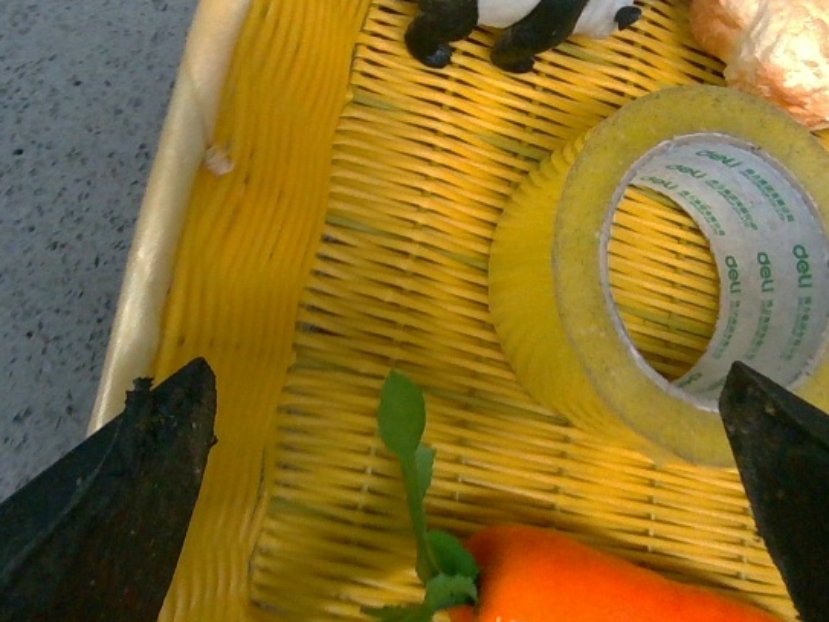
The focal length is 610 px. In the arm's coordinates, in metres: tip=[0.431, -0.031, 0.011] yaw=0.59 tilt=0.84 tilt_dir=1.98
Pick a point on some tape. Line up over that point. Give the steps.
Tape: at (776, 210)
Spot straight below the gripper: (376, 416)
Error right in the image ≈ 0.124 m
Error up in the image ≈ 0.066 m
Image right, in the arm's axes = (cos(yaw), sin(yaw)) = (cos(0.59), sin(0.59)) = (0.831, 0.556)
Image up, in the arm's axes = (-sin(yaw), cos(yaw)) = (-0.556, 0.831)
Move = error right × image right + error up × image up = 0.124 × (0.831, 0.556) + 0.066 × (-0.556, 0.831) = (0.066, 0.124) m
Target = tip + move = (0.431, -0.031) + (0.066, 0.124) = (0.497, 0.093) m
Distance to move = √(0.066² + 0.124²) = 0.140 m
Already lined up (within 0.02 m)? 0.140 ≥ 0.02, so no
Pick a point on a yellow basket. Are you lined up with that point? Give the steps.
Yellow basket: at (335, 179)
Spot straight below the gripper: (376, 416)
Error right in the image ≈ -0.016 m
Error up in the image ≈ 0.076 m
Image right, in the arm's axes = (cos(yaw), sin(yaw)) = (cos(0.59), sin(0.59)) = (0.831, 0.556)
Image up, in the arm's axes = (-sin(yaw), cos(yaw)) = (-0.556, 0.831)
Move = error right × image right + error up × image up = -0.016 × (0.831, 0.556) + 0.076 × (-0.556, 0.831) = (-0.056, 0.054) m
Target = tip + move = (0.431, -0.031) + (-0.056, 0.054) = (0.375, 0.023) m
Distance to move = √((-0.056)² + 0.054²) = 0.078 m
Lined up (within 0.02 m)? 0.078 ≥ 0.02, so no
